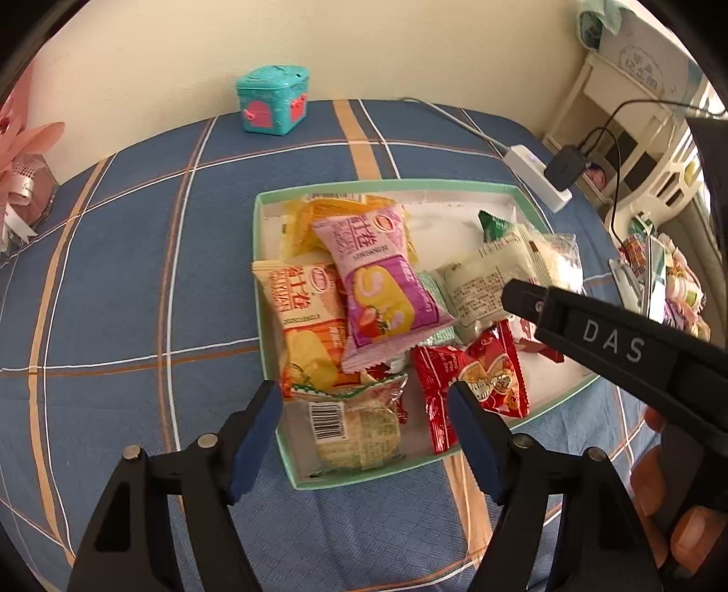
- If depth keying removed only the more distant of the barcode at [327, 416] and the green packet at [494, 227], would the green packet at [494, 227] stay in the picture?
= no
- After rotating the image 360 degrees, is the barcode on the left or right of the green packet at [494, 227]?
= left
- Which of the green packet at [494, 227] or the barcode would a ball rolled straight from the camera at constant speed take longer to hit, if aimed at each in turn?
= the green packet
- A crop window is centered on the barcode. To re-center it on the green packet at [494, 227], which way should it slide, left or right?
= right
